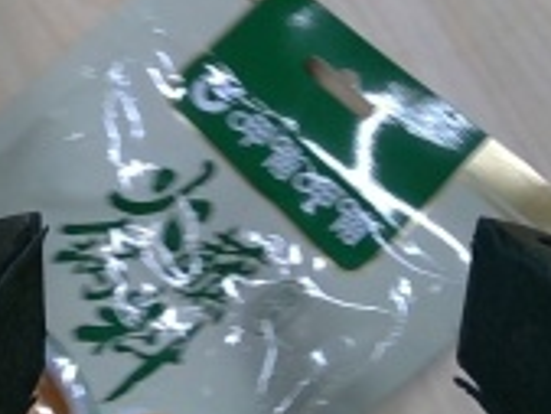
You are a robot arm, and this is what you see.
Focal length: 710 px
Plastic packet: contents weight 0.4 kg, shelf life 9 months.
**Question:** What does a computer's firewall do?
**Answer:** Filters network traffic

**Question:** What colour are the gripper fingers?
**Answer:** The gripper fingers are black.

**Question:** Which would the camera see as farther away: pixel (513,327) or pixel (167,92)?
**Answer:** Pixel (167,92)

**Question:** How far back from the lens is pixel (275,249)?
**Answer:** Approx. 7.2 inches

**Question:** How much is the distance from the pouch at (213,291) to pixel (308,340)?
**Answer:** Approx. 1.0 inches

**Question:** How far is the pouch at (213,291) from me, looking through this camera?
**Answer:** Approx. 7.0 inches

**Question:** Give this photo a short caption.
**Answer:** Shiny plastic packet between gripper fingers

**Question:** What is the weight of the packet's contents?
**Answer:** The packet's contents weigh 0.4 kg.

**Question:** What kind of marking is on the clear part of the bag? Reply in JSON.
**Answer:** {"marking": "green stylized characters"}

